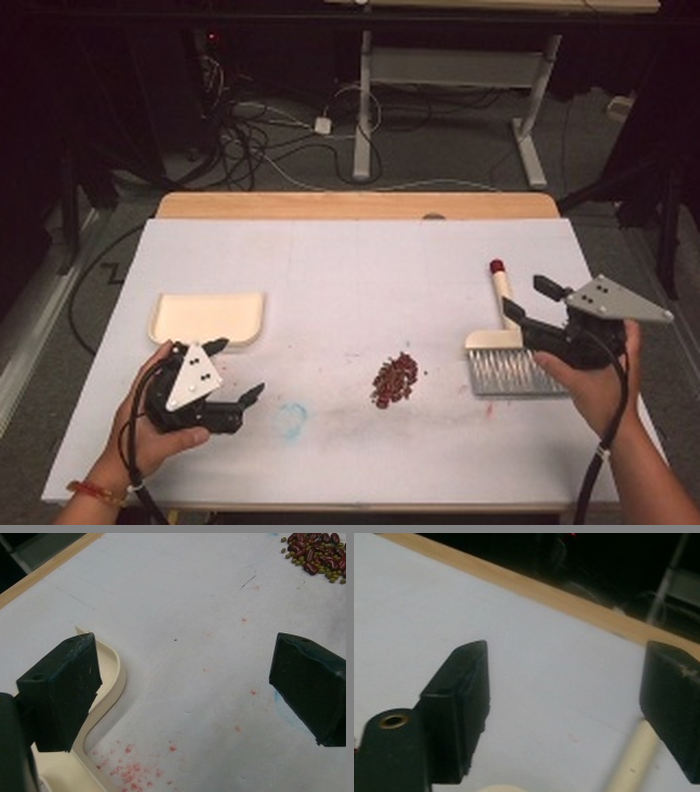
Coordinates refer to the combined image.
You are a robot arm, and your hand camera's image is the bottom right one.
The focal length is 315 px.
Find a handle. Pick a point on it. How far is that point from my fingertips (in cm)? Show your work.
Where the fingertips would meet: at (565, 673), depth ≈ 11.2 cm
Handle: at (625, 778), depth ≈ 22.7 cm
Forward = object depth − fingertip depth = 22.7 − 11.2 = 11.5 cm
Right of the fingertips ≈ 5.3 cm
Down from the fingertips ≈ 8.3 cm
Distance = √(forward² + right² + down²) = √(11.5² + 5.3² + 8.3²) = 15.1 cm
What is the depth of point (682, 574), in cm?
157.6
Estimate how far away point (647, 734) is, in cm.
26.4
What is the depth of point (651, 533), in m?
1.618
